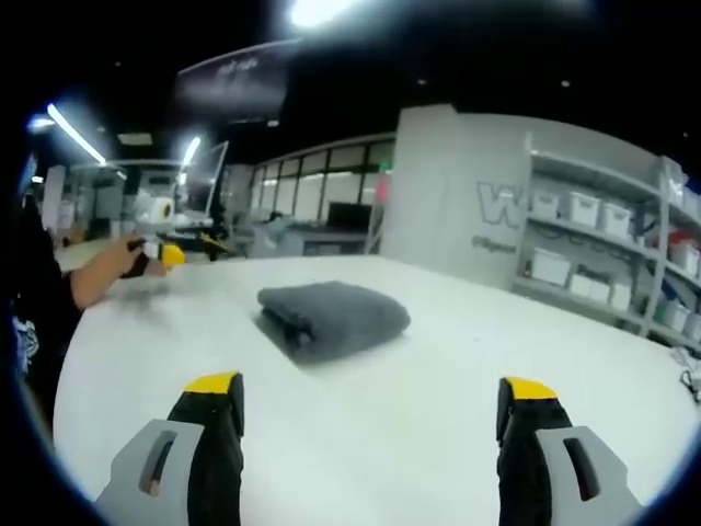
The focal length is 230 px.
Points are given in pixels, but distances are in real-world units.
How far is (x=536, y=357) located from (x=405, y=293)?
0.376 metres

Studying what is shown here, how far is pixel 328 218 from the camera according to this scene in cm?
420.2

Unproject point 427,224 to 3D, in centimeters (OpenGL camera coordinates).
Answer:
(73.8, 58.1, -264.8)

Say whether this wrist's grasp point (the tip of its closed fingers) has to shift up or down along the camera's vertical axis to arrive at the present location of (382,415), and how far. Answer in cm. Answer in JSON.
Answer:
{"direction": "down", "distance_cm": 8.3}

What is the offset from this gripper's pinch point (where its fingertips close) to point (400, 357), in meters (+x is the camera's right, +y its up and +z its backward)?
(0.037, -0.062, -0.178)

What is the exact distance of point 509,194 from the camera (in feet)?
6.892

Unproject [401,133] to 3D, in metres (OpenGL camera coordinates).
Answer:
(0.475, 1.844, -2.644)

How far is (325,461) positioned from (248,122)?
775mm

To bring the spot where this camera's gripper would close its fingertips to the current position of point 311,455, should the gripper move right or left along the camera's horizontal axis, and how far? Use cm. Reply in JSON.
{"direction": "left", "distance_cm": 5.4}

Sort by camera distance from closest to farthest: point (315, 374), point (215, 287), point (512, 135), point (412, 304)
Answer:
point (315, 374)
point (215, 287)
point (412, 304)
point (512, 135)

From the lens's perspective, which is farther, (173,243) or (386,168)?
(386,168)

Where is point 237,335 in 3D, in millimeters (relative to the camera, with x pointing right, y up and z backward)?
(-181, -89, -285)

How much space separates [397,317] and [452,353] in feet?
0.354

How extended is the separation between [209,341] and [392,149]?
3.974 m

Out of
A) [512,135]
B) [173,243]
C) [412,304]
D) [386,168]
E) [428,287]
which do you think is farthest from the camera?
[386,168]

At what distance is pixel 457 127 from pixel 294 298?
295.7 centimetres

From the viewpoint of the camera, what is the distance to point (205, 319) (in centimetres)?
30.1

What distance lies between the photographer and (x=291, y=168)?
16.809 ft

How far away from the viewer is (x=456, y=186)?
243.1 centimetres

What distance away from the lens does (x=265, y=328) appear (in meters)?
0.324

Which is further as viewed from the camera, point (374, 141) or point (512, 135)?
point (374, 141)

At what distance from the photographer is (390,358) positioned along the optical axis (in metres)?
0.302

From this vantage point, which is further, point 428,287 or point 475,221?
point 475,221

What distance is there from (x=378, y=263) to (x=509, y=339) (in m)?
0.669

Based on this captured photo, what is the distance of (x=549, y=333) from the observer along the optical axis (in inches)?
16.99

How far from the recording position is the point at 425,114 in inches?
96.40

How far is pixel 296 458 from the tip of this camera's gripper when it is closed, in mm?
109
